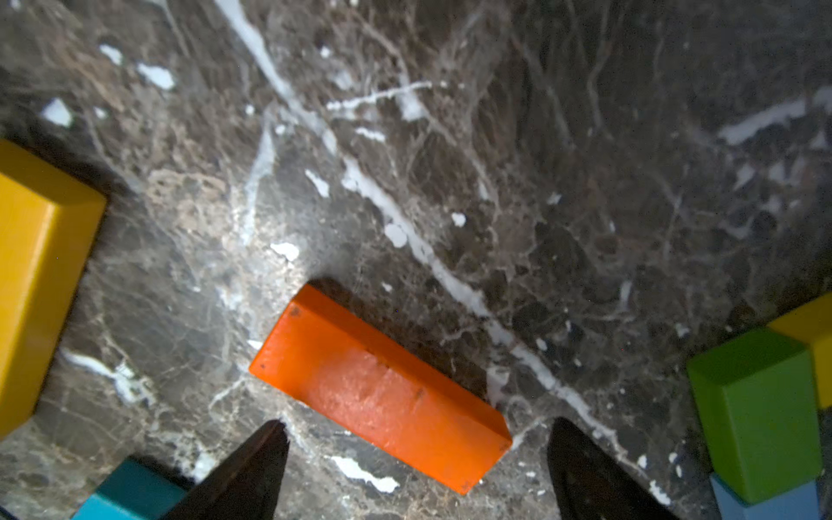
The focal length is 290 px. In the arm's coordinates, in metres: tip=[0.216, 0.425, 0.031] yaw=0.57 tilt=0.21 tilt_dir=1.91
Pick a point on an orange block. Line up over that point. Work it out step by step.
Orange block: pixel (383, 391)
Where the gripper would land: (413, 421)
Error right in the picture ~ -0.010 m
Error up in the picture ~ 0.011 m
Picture right, in the arm's axes = (cos(yaw), sin(yaw)) = (cos(0.57), sin(0.57)) = (0.842, 0.540)
Picture up, in the arm's axes = (-sin(yaw), cos(yaw)) = (-0.540, 0.842)
Move = error right * picture right + error up * picture up = -0.010 * (0.842, 0.540) + 0.011 * (-0.540, 0.842) = (-0.014, 0.004) m
Goal = tip + move = (0.216, 0.425) + (-0.014, 0.004) = (0.202, 0.429) m
Length of the move = sqrt((-0.014)**2 + 0.004**2) = 0.015 m
Lined up already (within 0.02 m)? 0.015 < 0.02, so yes
